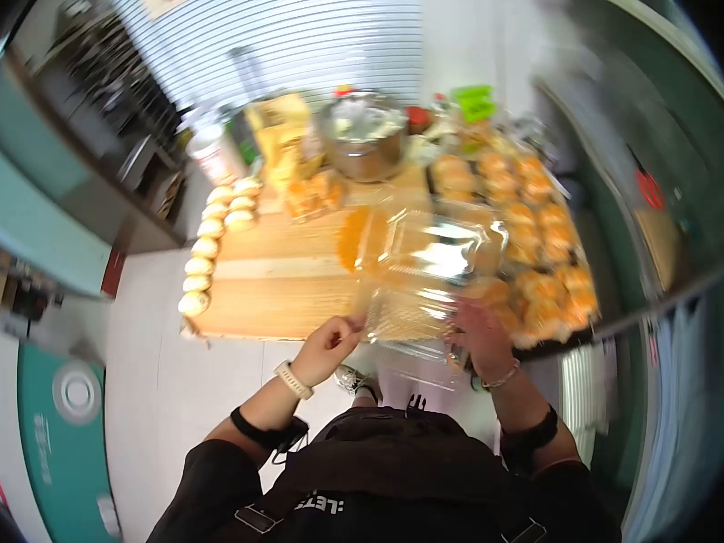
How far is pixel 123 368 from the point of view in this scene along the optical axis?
124.8 centimetres

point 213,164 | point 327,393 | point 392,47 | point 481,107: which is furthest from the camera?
point 327,393

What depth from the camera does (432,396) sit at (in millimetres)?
1214

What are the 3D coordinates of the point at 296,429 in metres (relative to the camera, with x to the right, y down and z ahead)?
(-0.101, 0.250, 0.381)

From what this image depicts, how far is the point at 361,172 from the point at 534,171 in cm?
50.6

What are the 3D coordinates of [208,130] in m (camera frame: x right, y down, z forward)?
(-0.474, -0.443, 0.690)

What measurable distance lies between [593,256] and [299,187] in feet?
4.049

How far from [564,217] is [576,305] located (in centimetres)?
26.6

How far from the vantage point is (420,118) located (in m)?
0.742

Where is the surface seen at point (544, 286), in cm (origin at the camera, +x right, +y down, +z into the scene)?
(41.7, 3.6, 53.4)

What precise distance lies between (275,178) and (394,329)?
56.1 cm

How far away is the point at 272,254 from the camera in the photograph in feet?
2.431

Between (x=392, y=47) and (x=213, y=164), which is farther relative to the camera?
(x=213, y=164)

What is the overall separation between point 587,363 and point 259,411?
1111 millimetres

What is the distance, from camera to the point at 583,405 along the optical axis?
2.302ft

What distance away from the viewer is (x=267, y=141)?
0.611 meters

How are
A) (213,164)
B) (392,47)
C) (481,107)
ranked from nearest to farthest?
1. (392,47)
2. (481,107)
3. (213,164)

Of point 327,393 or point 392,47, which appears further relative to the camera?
point 327,393

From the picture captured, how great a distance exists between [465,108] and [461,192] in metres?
0.252

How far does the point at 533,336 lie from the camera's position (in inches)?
21.26

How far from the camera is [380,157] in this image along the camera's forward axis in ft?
2.085

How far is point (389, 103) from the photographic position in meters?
0.679
